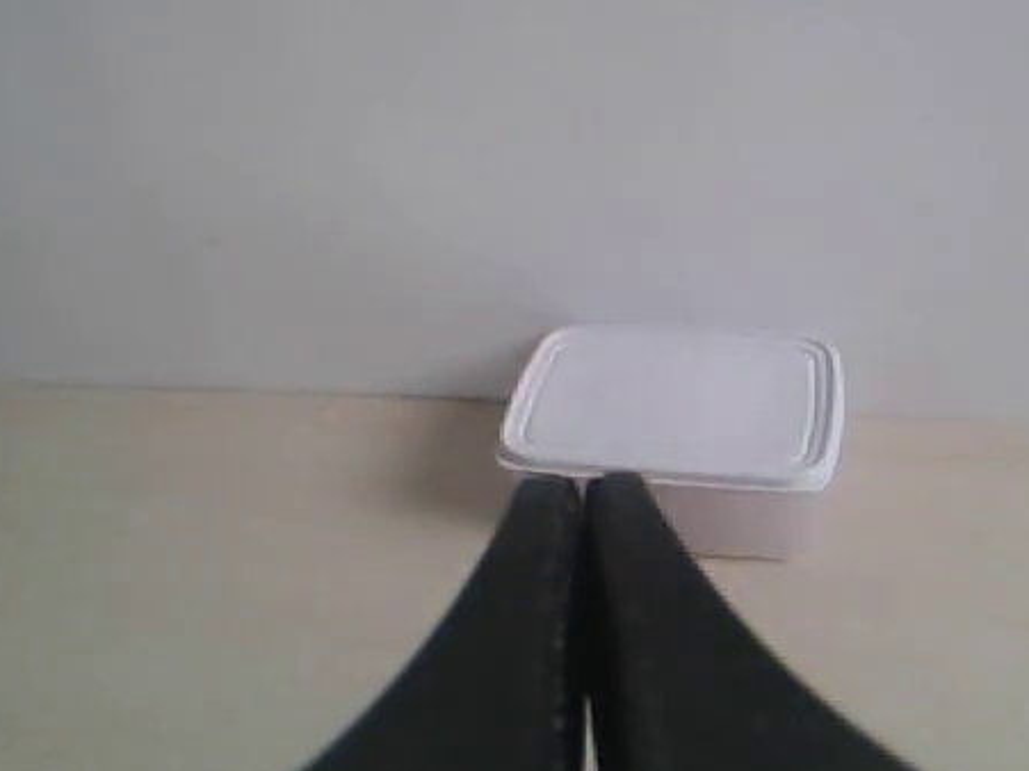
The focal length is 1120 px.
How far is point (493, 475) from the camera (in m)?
0.70
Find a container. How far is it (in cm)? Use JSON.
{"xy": [678, 425], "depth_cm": 62.3}
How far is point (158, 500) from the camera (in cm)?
71.1
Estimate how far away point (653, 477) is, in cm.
59.6
